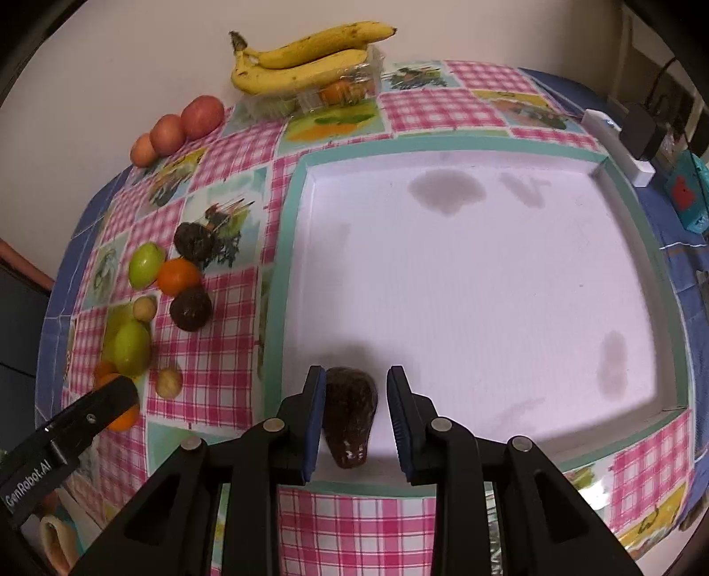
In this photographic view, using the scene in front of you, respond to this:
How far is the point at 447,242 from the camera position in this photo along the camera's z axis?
17.2 centimetres

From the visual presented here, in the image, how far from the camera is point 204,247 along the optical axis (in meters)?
0.207

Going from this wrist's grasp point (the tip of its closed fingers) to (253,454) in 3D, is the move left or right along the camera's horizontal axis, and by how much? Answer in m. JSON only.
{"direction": "left", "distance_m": 0.029}

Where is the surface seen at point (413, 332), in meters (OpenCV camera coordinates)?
(0.035, 0.017, 0.156)

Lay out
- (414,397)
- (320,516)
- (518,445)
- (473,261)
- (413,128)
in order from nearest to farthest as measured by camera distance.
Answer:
(518,445) < (414,397) < (320,516) < (473,261) < (413,128)

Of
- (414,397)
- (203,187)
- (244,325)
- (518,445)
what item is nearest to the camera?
(518,445)

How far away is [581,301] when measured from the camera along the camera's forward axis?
13.6 cm

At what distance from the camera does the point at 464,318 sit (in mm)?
152

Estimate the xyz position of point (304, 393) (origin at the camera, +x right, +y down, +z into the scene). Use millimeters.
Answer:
(-18, 33, 96)

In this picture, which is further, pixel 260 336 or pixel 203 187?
pixel 203 187

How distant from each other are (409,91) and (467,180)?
0.189m

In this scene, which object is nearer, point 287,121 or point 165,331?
point 165,331

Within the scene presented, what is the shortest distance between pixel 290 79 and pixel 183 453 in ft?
1.110

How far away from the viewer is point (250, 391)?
0.167 metres

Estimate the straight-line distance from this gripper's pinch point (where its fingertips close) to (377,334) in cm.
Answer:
3.9

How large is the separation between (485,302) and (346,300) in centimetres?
8.8

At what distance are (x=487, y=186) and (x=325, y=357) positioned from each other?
17.6 centimetres

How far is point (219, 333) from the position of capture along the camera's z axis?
0.189 m

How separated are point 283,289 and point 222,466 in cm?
11.3

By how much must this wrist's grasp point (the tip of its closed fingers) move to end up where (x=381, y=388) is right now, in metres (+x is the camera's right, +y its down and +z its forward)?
(0.015, 0.011, 0.019)

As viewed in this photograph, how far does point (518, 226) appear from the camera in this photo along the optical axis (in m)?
0.164

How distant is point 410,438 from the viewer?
7.6cm

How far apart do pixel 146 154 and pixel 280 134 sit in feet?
1.039

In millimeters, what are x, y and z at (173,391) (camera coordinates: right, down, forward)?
(-136, 65, 165)

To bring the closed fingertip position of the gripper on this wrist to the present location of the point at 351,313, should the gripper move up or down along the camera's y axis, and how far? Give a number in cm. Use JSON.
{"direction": "up", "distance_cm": 3.1}

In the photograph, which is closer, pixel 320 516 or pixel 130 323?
pixel 320 516

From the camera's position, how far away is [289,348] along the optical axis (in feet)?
0.514
